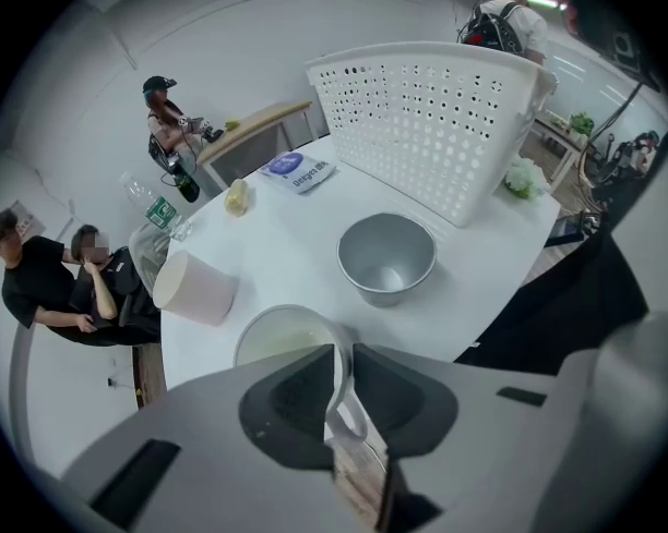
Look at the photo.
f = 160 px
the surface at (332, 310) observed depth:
20 centimeters
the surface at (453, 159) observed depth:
14 centimeters
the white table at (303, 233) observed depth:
26 centimeters
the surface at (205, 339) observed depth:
22 centimeters
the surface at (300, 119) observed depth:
173 centimeters
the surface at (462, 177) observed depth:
15 centimeters
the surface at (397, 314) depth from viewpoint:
18 centimeters
